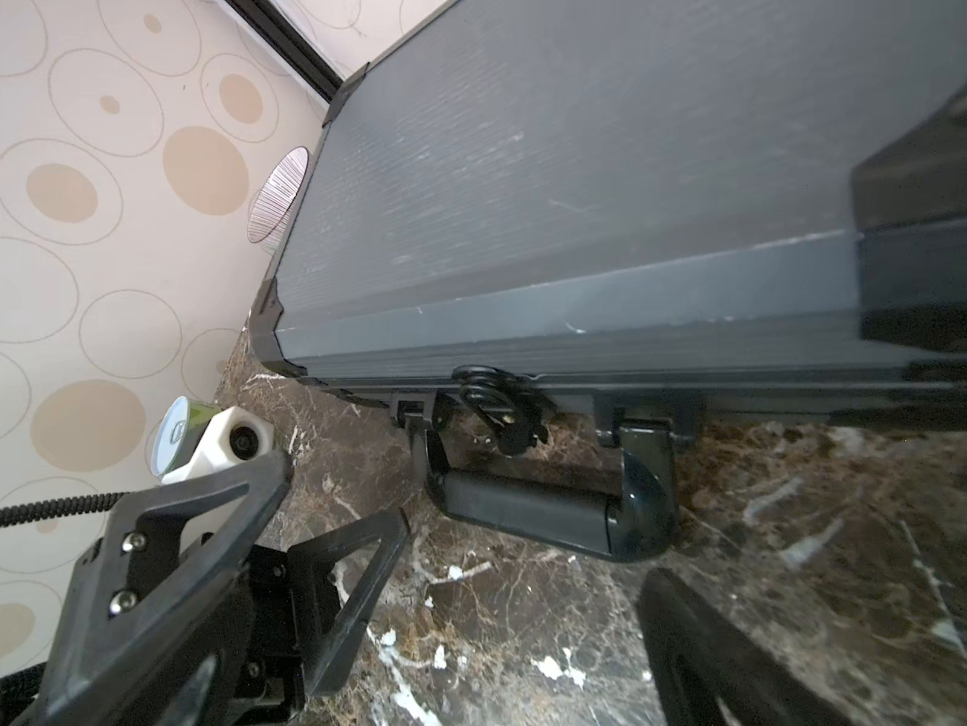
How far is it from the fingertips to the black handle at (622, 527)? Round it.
Around 4 inches, I'd say.
